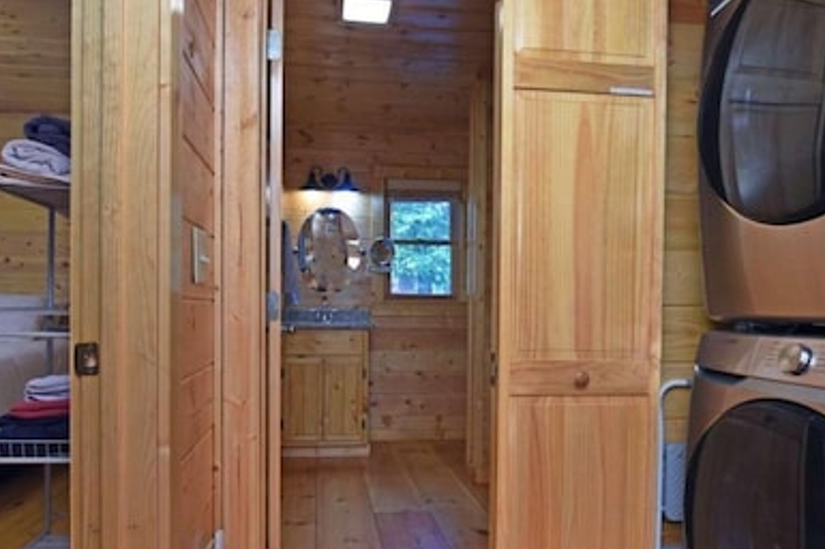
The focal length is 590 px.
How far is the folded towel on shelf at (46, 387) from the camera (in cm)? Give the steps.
Edge pixels: (23, 388), (70, 387)
Physical size ≈ 11.9 cm
Size in the image = sqrt((70 - 23)^2 + (388 - 387)^2) = 47 px
Distance = focal length * physical size / size in the image = 590 * 11.9 / 47 = 149.4 cm
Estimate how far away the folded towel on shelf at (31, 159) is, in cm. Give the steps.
Edge pixels: (1, 149), (70, 166)
Physical size ≈ 16.5 cm
Size in the image = sqrt((70 - 1)^2 + (166 - 149)^2) = 71 px
Distance = focal length * physical size / size in the image = 590 * 16.5 / 71 = 137.1 cm
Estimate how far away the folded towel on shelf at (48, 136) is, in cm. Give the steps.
Edge pixels: (22, 126), (70, 146)
Physical size ≈ 12.9 cm
Size in the image = sqrt((70 - 22)^2 + (146 - 126)^2) = 52 px
Distance = focal length * physical size / size in the image = 590 * 12.9 / 52 = 146.4 cm
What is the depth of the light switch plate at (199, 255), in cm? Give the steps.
Edge pixels: (199, 227), (200, 284)
Physical size ≈ 13.8 cm
Size in the image = sqrt((200 - 199)^2 + (284 - 227)^2) = 57 px
Distance = focal length * physical size / size in the image = 590 * 13.8 / 57 = 142.8 cm
